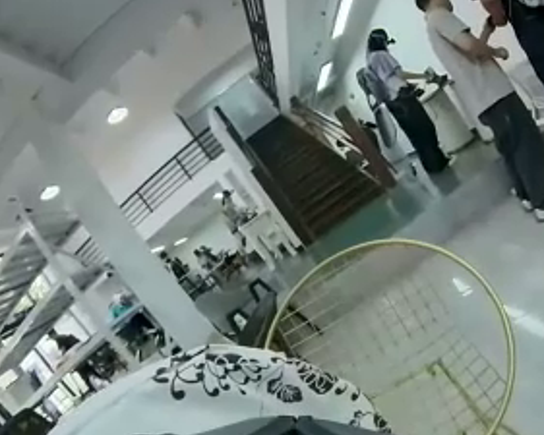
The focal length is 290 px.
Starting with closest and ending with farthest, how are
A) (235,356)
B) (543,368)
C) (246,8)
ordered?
(235,356), (543,368), (246,8)

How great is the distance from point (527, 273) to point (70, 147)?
3.044 metres

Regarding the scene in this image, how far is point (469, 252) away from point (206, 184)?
20.781ft

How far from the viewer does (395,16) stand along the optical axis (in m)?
3.113

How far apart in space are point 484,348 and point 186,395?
1229 mm

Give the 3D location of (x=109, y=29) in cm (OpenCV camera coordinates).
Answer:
(-120.0, -141.5, 192.0)

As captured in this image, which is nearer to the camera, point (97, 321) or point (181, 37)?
point (97, 321)

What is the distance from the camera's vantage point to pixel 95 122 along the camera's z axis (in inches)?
271.79

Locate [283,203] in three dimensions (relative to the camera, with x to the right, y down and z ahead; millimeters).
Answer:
(151, -181, 3878)

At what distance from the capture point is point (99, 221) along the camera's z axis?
6.690 feet

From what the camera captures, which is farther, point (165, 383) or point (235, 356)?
point (235, 356)

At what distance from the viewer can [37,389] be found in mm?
1762

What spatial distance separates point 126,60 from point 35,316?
1.926m

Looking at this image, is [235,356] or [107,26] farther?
[107,26]

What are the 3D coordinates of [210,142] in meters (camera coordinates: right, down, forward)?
(-1.567, -1.924, 7.430)

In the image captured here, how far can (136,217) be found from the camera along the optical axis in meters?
7.384

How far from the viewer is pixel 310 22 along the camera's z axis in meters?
3.693

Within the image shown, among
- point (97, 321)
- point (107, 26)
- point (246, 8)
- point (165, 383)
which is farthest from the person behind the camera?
point (246, 8)

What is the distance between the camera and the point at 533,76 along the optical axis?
1.487 m

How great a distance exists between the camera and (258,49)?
5558 millimetres

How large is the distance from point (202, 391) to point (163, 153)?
7.994 m

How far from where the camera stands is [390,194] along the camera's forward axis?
332.7 centimetres

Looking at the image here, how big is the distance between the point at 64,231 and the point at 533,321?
290.0 centimetres
